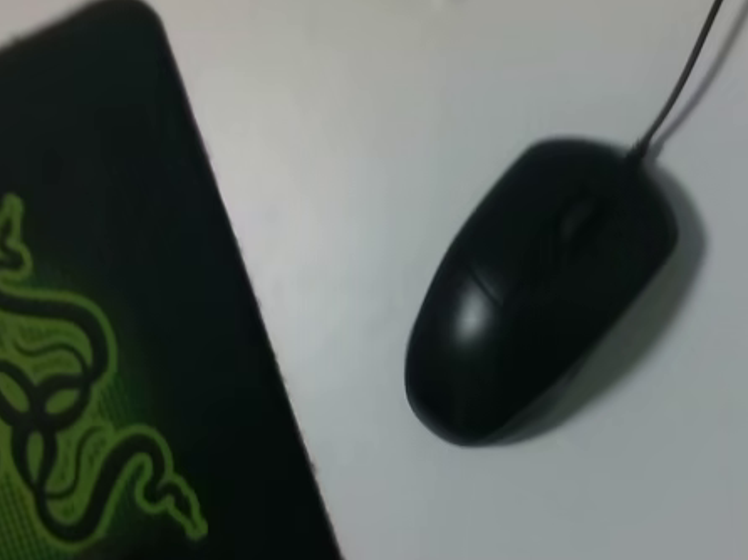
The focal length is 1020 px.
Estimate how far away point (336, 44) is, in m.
0.367
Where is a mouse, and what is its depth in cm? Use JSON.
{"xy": [537, 287], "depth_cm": 31.3}
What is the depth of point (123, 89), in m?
0.382
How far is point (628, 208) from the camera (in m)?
0.316
